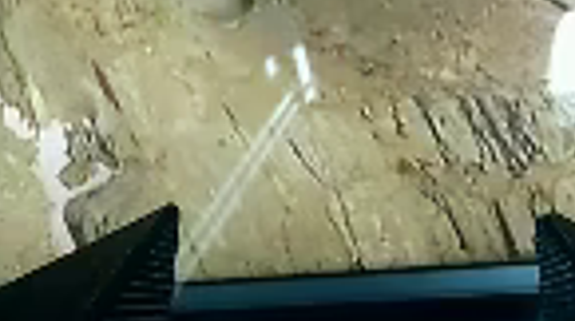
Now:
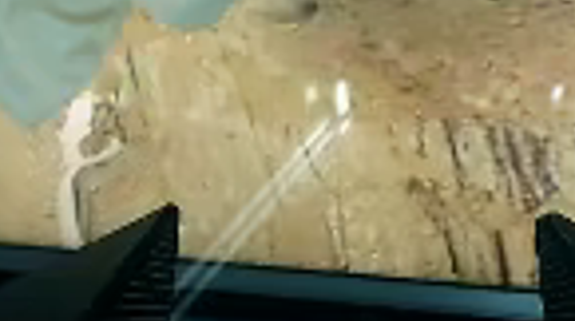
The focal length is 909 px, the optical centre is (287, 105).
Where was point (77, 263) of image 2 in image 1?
on the gripper
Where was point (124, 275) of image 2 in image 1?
on the gripper
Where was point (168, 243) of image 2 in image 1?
on the gripper
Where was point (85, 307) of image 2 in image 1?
on the gripper
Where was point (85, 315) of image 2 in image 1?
on the gripper
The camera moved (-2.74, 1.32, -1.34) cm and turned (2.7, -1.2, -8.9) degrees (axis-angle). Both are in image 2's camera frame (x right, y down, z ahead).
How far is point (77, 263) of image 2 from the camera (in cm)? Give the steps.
Same point in image 1: it moves with the camera, so can't triangulate
Estimated depth ≈ 13.9 cm
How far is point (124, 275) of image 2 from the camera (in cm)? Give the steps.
Same point in image 1: it moves with the camera, so can't triangulate
Estimated depth ≈ 14.0 cm
